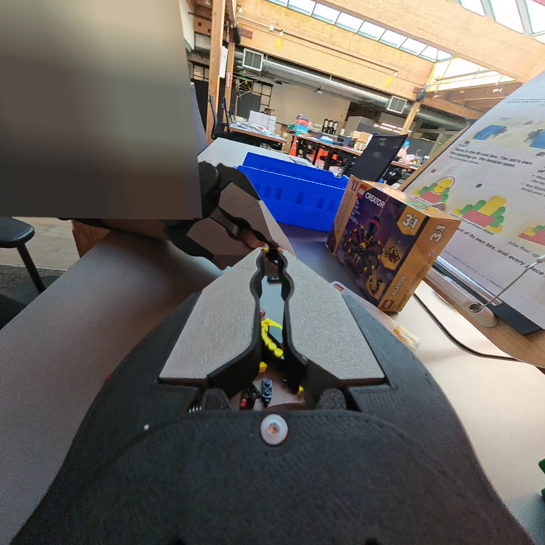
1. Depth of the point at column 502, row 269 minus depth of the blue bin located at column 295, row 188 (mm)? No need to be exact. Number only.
-214
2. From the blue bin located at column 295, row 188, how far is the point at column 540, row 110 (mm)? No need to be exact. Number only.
356
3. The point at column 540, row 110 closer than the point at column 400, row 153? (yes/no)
Yes.
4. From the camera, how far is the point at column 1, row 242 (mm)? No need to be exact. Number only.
354
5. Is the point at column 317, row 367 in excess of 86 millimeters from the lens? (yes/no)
No.
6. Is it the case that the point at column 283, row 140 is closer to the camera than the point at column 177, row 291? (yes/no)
No.
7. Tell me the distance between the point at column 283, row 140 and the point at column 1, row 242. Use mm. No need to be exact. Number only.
3207
